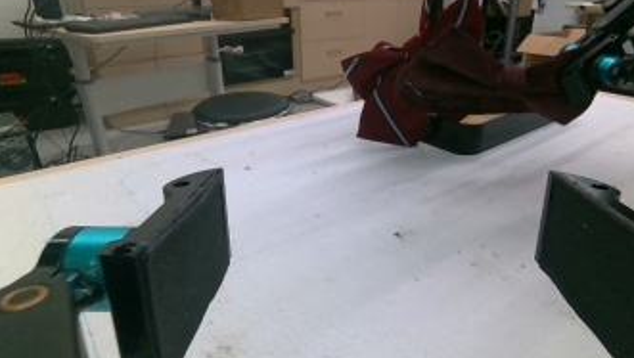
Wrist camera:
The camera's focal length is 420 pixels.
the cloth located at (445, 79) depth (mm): 267
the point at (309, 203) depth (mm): 302
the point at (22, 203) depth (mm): 314
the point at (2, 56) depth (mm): 2113
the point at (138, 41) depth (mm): 1305
